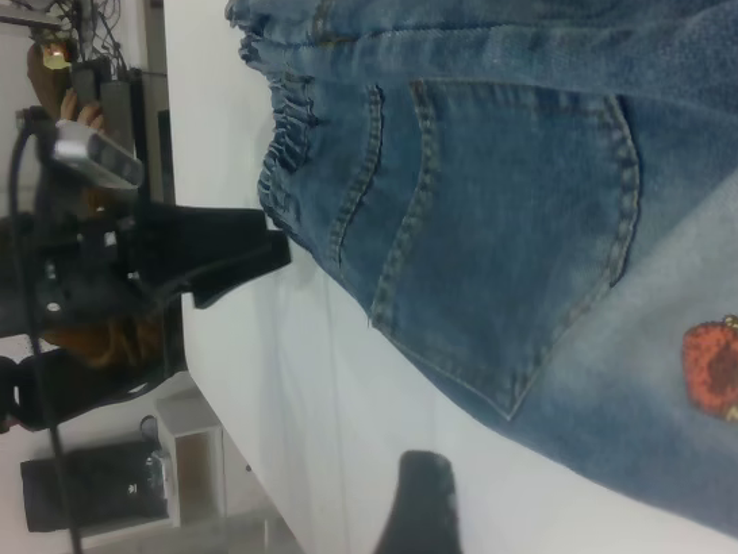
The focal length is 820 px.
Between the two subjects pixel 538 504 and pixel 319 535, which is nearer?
pixel 538 504

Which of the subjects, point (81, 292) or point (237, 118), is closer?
point (81, 292)

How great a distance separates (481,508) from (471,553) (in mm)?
28

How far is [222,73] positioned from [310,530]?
369mm

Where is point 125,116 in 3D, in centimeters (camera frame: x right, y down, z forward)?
(-52.1, -34.2, 175.9)

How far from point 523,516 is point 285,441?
325mm

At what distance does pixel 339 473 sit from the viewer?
54.6 centimetres

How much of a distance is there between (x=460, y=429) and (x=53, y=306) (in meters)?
0.215

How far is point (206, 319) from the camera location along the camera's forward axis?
2.749 ft

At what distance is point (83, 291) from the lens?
1.388 feet

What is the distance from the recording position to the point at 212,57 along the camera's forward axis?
69.0cm

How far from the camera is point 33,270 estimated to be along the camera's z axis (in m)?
0.415

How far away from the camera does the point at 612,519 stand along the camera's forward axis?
30.2cm

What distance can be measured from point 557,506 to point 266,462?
0.413 m

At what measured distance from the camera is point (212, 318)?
808 millimetres

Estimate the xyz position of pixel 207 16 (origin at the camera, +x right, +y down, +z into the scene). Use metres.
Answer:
(-0.135, -0.217, 0.689)

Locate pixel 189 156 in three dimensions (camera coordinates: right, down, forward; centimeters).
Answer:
(-17.5, -11.8, 80.1)

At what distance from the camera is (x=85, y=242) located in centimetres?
41.7

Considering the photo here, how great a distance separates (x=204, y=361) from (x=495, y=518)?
21.43 inches

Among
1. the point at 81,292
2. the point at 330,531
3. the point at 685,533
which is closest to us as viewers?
the point at 685,533

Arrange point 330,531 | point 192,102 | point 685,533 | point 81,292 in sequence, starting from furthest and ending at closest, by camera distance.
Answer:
point 192,102
point 330,531
point 81,292
point 685,533

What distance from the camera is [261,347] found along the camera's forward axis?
674 millimetres

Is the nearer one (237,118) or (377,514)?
(377,514)
